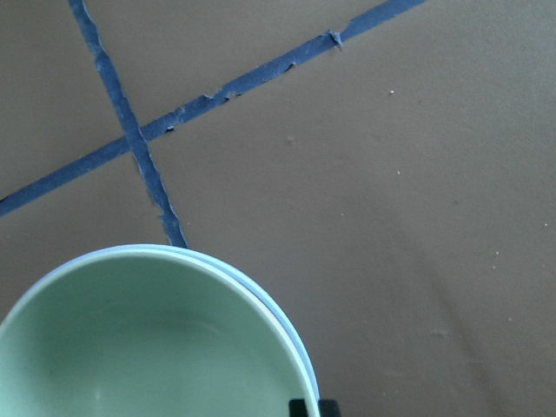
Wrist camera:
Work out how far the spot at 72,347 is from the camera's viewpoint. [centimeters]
approximately 18 cm
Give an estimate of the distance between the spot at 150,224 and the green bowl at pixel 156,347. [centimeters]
approximately 7 cm
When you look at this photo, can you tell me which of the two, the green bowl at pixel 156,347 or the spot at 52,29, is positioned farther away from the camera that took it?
the spot at 52,29
